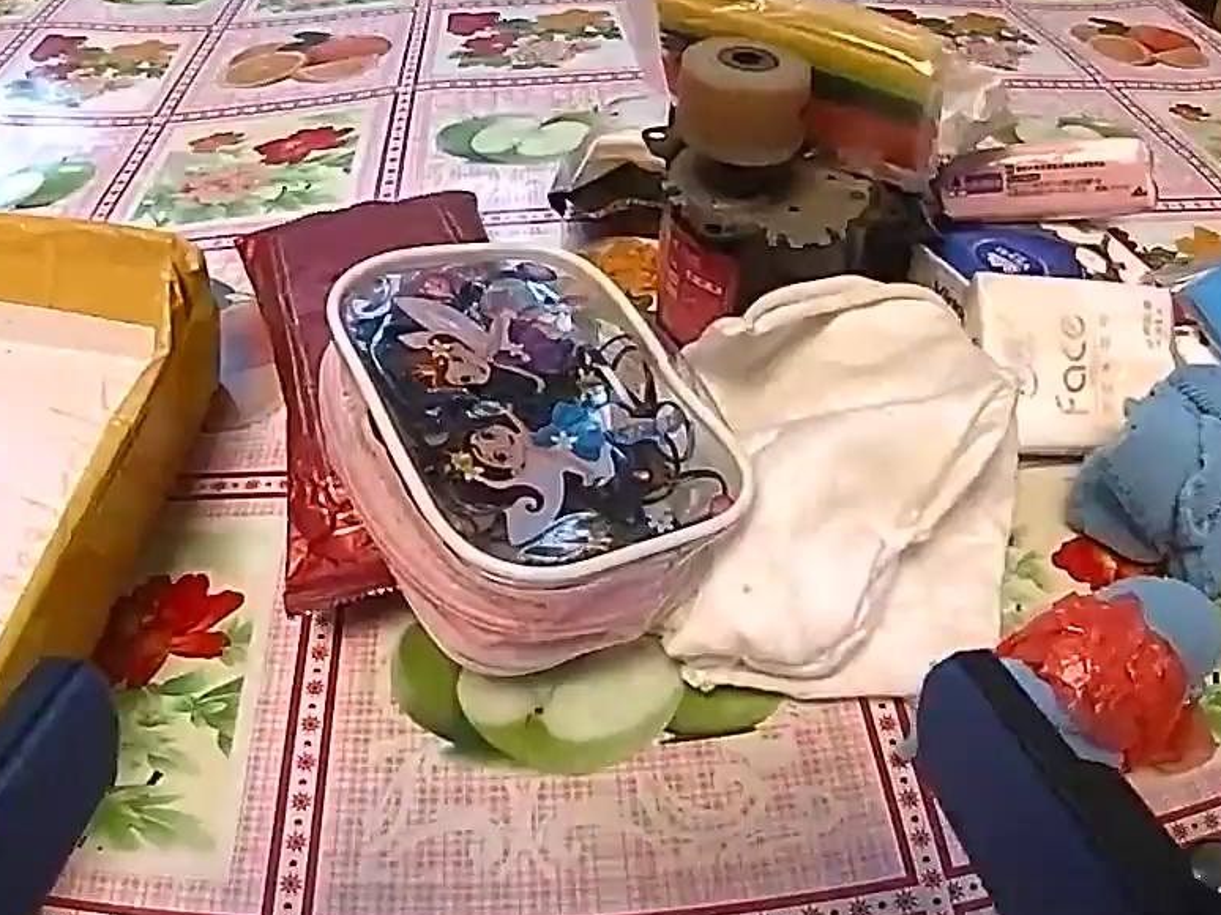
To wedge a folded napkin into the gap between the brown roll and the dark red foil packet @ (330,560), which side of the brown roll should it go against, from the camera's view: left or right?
left
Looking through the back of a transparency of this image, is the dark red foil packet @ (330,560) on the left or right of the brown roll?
right
